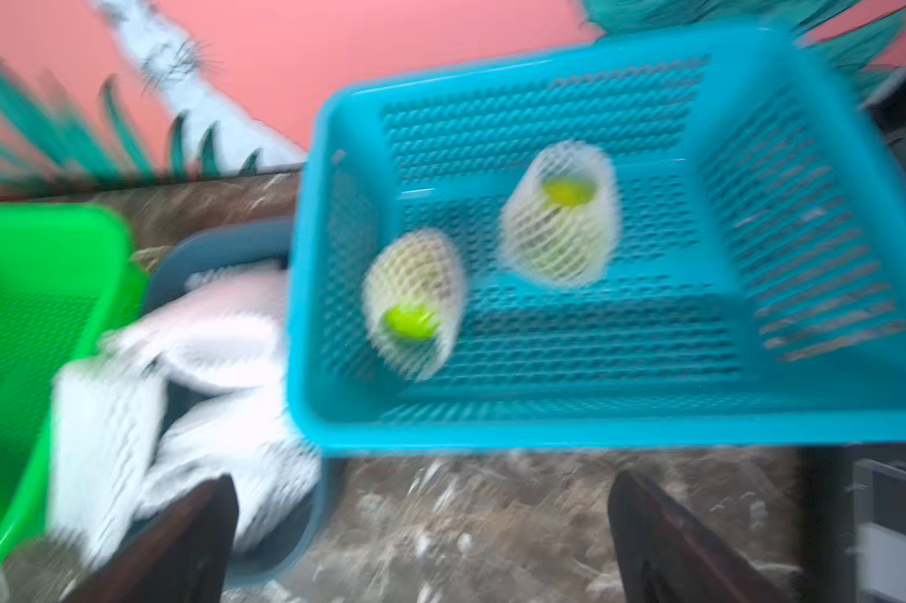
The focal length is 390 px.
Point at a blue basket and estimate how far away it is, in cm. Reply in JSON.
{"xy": [775, 319], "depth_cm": 28.5}
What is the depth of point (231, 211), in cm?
43.5
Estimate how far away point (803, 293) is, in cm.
26.6
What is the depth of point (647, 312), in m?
0.32
